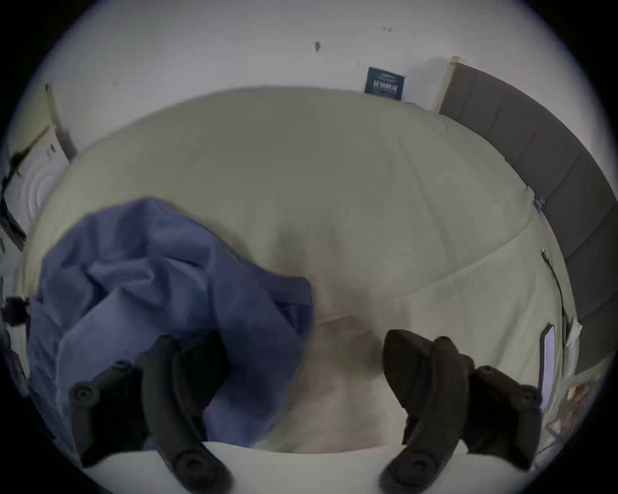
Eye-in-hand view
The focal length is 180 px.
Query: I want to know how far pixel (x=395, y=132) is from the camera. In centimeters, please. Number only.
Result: 23.9
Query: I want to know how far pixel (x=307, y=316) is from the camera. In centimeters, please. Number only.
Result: 9.0
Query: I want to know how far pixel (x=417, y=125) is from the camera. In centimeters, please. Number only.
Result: 29.3
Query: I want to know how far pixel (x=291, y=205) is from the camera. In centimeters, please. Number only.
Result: 12.9
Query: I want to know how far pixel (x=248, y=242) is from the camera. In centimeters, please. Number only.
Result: 11.0
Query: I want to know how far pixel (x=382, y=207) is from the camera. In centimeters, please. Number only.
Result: 13.7
